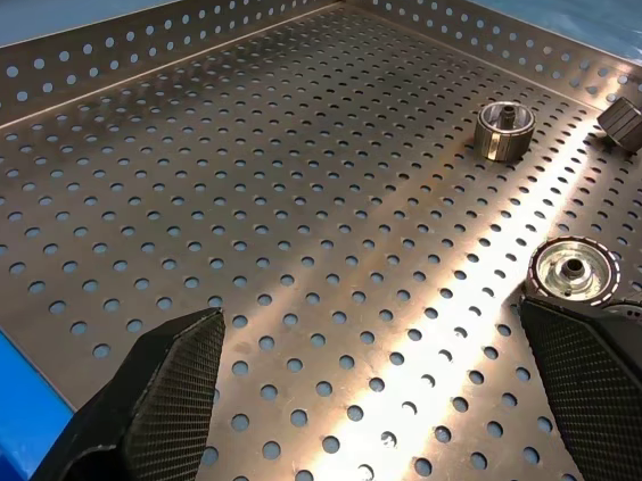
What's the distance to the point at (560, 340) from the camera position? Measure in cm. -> I'd say 8.7 cm.
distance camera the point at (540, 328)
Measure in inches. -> The depth is 3.8 in.
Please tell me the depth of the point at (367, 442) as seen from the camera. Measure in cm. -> It's about 16.5 cm away.
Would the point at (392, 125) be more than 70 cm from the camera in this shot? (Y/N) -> N
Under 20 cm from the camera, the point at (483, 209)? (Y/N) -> N
